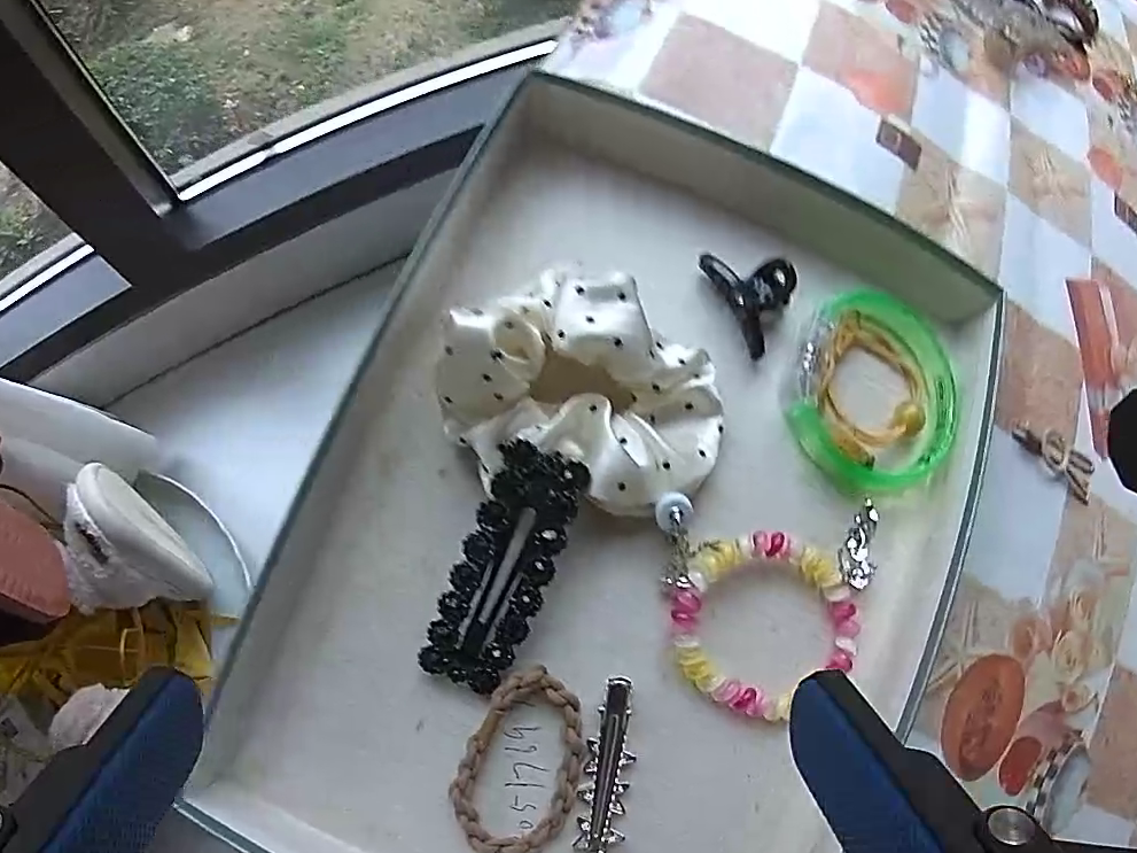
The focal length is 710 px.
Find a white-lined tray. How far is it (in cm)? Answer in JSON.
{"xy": [329, 755], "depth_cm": 22.8}
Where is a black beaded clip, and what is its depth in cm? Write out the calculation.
Location: (501, 574)
Opposite edges: (457, 683), (551, 452)
Size in pixels = sqrt((551 - 457)^2 + (683 - 452)^2) = 249 px
Real size: about 8.0 cm
Distance from the camera = focal length * real size / size in pixels = 710 * 8.0 / 249 = 22.8 cm
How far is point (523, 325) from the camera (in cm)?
20.7
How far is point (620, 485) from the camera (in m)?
0.22
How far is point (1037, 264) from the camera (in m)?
0.27
